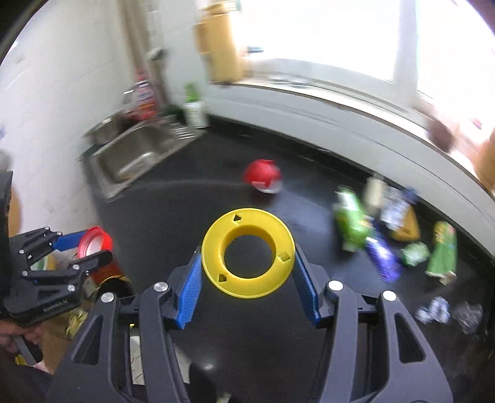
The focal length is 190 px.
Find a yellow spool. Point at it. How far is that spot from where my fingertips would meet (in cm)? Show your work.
Where the fingertips would meet: pixel (250, 256), depth: about 12.9 cm
Yellow spool: pixel (243, 221), depth: about 11.8 cm
Ahead = object depth - fingertip depth = 11.8 - 12.9 = -1.1 cm
Right of the fingertips: about -0.5 cm
Down from the fingertips: about -2.6 cm
Total distance = sqrt(ahead^2 + right^2 + down^2) = sqrt((-1.1)^2 + (-0.5)^2 + (-2.6)^2) = 2.9 cm
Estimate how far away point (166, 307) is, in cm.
6.6
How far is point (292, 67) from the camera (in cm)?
41.0
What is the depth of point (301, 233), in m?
0.349
